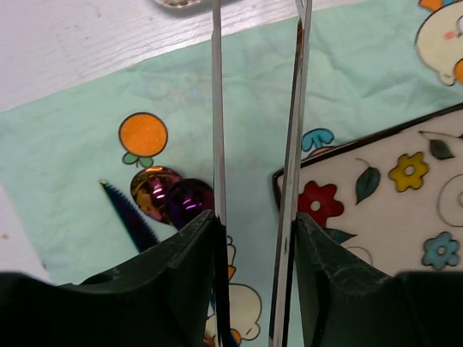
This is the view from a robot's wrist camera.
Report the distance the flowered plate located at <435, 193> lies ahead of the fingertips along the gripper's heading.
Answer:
8.8 cm
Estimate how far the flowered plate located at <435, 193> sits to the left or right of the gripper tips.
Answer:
Right: 14.3 cm
